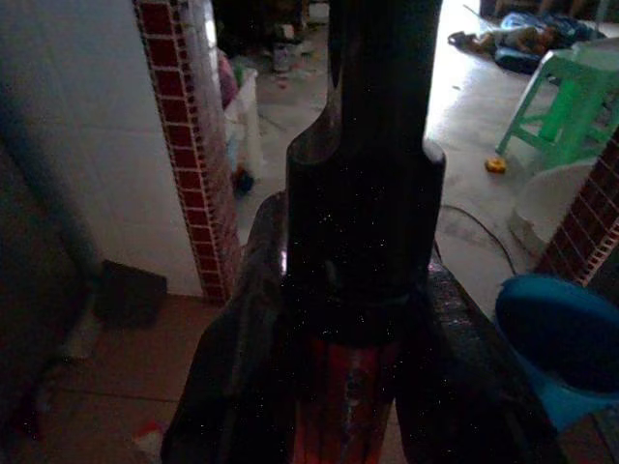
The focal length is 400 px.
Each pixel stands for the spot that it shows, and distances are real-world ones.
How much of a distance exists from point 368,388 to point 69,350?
1.01 metres

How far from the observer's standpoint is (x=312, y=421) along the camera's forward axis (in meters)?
0.08

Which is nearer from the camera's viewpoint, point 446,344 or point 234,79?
point 446,344

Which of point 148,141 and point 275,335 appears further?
point 148,141

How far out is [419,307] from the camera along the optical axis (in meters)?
0.07

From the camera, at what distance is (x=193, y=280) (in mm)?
1020

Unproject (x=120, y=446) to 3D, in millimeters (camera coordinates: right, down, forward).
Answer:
(-387, 438, 789)

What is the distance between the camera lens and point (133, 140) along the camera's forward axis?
0.78 m

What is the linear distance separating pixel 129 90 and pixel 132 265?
1.565ft

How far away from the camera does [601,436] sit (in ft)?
2.71

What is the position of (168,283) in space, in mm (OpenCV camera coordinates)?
(-380, 143, 1042)

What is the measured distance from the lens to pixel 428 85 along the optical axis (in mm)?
57

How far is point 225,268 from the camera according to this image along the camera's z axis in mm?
998

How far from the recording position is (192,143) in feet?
2.49

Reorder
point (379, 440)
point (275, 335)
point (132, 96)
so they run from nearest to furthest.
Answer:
point (275, 335) < point (379, 440) < point (132, 96)

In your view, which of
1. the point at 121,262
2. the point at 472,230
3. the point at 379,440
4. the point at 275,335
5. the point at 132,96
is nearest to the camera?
the point at 275,335

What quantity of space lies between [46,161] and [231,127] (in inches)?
17.30

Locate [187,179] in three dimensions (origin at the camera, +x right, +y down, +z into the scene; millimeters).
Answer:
(-258, -105, 812)

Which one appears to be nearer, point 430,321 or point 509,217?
point 430,321

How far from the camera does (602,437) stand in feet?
2.71

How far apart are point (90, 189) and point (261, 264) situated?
3.085ft

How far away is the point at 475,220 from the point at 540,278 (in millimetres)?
524

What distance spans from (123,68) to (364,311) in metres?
0.77
